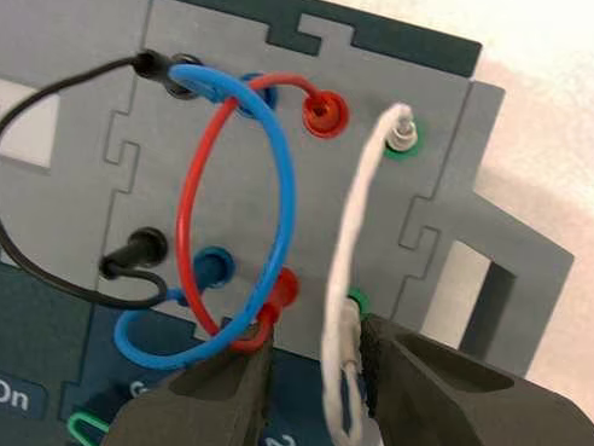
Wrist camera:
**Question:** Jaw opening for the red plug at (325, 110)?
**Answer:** roughly 14 mm

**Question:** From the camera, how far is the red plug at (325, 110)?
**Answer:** roughly 153 mm

